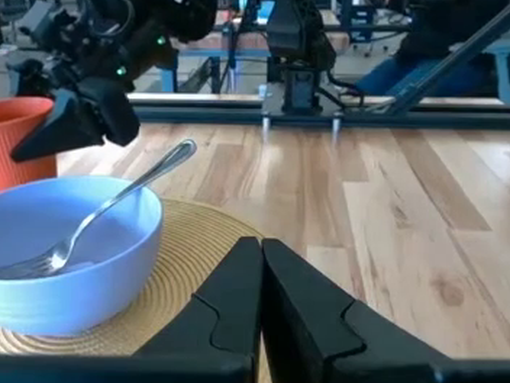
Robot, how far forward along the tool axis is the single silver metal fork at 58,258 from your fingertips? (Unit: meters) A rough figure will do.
0.24 meters

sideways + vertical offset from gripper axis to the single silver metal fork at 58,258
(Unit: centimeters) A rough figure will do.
left by 14 centimeters, then down by 13 centimeters

